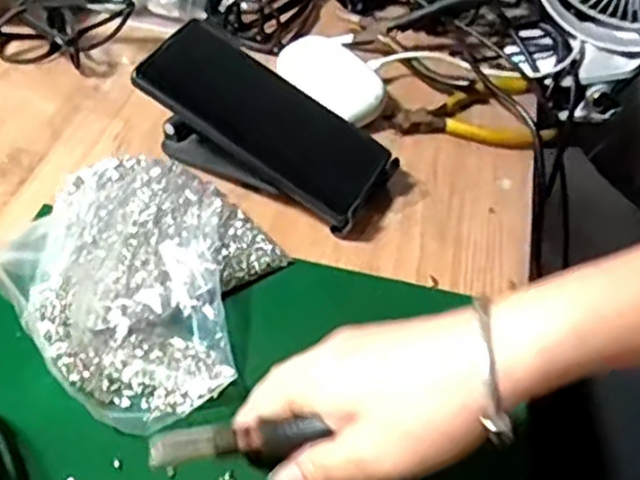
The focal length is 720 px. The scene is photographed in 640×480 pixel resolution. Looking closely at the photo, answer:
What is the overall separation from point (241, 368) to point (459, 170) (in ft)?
0.73

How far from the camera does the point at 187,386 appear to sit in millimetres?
369

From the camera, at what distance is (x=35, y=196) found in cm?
46.3

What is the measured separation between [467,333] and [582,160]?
0.80 meters

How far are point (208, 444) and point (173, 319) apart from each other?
118 mm

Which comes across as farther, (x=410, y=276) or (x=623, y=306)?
(x=410, y=276)

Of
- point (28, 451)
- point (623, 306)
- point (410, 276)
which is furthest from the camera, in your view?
point (410, 276)

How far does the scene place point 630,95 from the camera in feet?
4.46

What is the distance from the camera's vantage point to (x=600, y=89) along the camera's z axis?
1.988 ft

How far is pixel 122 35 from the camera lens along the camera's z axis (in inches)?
23.78

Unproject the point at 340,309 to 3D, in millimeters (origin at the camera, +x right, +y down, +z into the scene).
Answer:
(11, 41, 419)

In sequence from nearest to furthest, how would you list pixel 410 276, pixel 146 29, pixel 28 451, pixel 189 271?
pixel 28 451, pixel 189 271, pixel 410 276, pixel 146 29

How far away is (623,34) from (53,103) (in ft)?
1.54

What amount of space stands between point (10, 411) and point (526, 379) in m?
0.26

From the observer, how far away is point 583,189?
3.215ft

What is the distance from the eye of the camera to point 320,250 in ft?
1.49

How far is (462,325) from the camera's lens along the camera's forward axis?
273mm

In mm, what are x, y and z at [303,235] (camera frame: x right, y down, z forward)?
(-11, -2, 463)

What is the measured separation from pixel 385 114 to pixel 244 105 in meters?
0.14

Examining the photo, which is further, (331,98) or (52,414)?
(331,98)

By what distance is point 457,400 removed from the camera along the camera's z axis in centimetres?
25.9

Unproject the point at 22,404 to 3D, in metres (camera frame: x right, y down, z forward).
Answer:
(-0.155, 0.085, 0.363)

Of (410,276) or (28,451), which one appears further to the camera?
(410,276)
